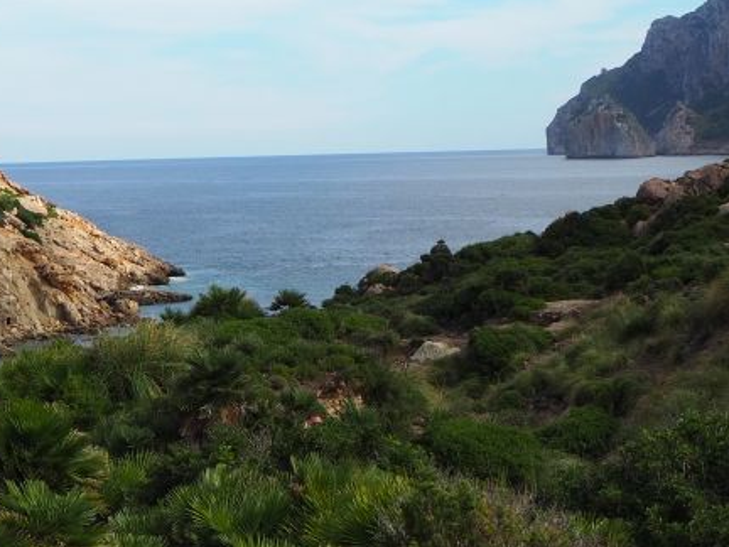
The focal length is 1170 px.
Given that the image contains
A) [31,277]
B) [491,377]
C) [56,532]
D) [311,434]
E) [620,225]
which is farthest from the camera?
[31,277]

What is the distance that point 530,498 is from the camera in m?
12.0

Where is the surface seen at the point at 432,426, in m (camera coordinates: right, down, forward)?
(0.89, 2.04, 16.49)

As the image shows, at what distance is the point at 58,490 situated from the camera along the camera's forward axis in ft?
39.8

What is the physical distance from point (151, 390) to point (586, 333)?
40.8 feet

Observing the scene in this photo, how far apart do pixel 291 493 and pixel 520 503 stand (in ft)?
6.66

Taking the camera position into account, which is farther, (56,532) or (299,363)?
(299,363)

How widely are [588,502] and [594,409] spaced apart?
6.09 metres

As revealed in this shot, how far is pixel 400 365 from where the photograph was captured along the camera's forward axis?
28717 millimetres

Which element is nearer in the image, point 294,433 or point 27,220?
point 294,433

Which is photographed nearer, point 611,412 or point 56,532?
point 56,532

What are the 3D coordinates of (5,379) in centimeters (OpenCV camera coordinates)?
(-657, 193, 2131)

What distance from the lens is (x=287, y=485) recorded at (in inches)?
459

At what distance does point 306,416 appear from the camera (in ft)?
53.8

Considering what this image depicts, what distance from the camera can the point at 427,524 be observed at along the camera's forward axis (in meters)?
9.73

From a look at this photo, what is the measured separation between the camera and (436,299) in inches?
1436

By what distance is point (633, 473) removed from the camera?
14256 mm

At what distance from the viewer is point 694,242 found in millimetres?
33904

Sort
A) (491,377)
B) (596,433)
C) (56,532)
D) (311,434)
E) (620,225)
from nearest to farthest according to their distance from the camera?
(56,532) → (311,434) → (596,433) → (491,377) → (620,225)

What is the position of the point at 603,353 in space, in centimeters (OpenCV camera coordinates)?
(472, 154, 2447)

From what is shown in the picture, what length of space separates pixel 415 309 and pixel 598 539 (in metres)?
24.9

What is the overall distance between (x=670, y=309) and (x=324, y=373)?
835 centimetres

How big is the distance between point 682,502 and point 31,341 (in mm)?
49877
